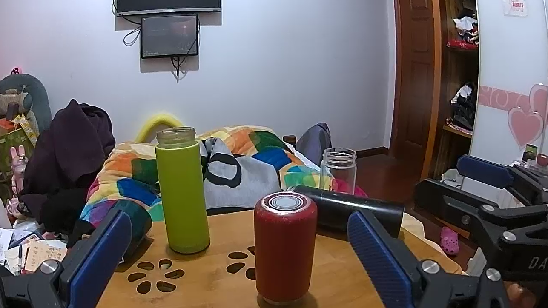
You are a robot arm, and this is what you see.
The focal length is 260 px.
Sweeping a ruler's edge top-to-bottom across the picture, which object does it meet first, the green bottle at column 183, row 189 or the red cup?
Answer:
the green bottle
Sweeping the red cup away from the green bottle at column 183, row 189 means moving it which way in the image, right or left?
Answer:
right
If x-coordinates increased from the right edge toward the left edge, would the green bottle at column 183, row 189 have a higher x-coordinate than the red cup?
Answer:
yes
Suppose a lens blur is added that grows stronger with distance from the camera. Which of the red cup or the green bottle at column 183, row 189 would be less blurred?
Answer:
the red cup
